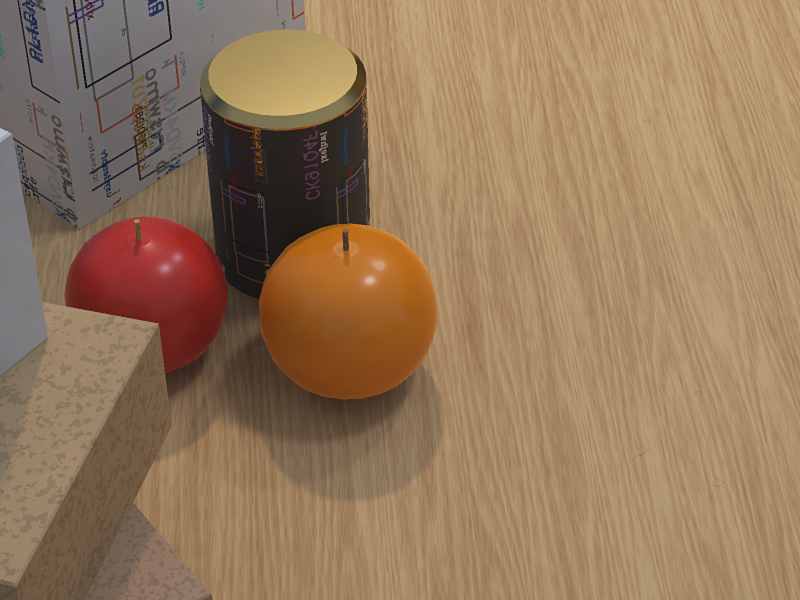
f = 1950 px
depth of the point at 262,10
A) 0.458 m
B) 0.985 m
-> B
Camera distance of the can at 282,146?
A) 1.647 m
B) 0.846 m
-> B
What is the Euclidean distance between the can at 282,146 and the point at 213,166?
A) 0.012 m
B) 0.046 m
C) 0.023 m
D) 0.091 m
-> B
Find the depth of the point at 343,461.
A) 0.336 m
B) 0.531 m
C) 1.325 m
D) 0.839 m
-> D
